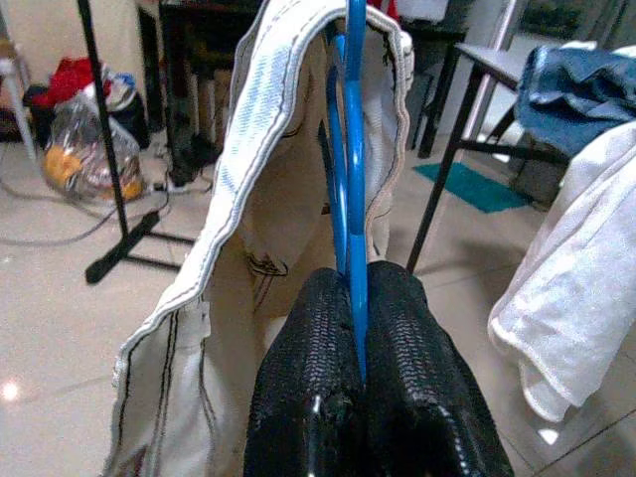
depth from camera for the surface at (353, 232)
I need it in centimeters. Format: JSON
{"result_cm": 8.3}

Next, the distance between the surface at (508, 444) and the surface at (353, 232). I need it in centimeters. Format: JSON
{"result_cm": 91.3}

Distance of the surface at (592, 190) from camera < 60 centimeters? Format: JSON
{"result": true}

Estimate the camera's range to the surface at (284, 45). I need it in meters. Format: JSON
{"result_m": 0.094}

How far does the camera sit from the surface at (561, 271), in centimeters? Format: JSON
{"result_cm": 38.9}

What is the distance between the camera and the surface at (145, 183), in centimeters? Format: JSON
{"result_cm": 132.7}

